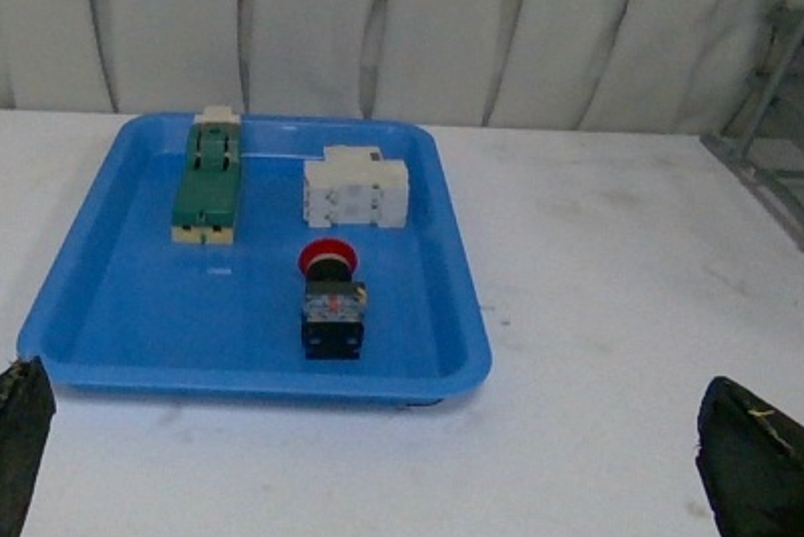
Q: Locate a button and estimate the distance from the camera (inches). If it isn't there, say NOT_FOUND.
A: [332, 298], 19 inches
